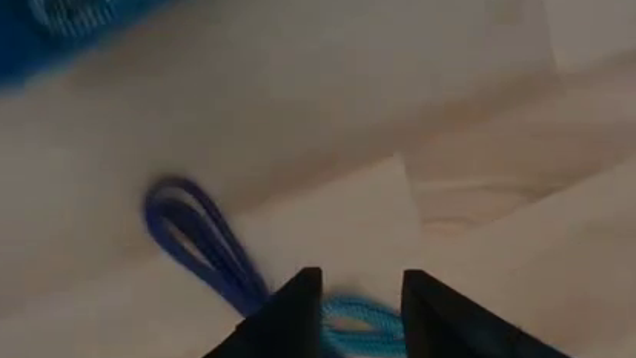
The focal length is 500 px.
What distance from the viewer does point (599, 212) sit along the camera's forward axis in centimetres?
24.7

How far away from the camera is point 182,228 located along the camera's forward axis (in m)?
0.20

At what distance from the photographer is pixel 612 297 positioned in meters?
0.26

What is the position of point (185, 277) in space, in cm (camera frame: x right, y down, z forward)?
(-5.6, 4.2, 20.8)

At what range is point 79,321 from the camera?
203 mm

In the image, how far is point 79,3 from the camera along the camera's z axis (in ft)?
0.54

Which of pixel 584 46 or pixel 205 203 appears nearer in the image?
pixel 205 203

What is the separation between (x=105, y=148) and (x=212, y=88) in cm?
4.7

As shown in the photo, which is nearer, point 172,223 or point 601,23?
point 172,223

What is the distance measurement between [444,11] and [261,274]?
134 mm

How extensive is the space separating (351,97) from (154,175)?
0.279ft

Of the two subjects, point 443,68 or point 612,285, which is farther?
point 612,285

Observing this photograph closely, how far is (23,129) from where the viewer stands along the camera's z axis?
7.22 inches

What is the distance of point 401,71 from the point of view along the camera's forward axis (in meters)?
0.21

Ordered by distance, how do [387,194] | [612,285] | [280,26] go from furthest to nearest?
[612,285], [387,194], [280,26]

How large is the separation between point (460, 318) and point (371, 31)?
0.15 metres

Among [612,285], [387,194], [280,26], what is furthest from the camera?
[612,285]

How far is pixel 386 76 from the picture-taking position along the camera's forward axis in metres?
0.21

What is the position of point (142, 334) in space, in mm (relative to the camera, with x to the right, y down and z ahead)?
(-75, 66, 210)

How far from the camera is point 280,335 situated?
0.07 m

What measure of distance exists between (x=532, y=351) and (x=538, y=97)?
18.3 centimetres

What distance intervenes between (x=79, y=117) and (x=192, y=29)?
0.175 feet

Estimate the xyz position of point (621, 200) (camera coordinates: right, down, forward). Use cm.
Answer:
(15.4, 1.1, 24.8)
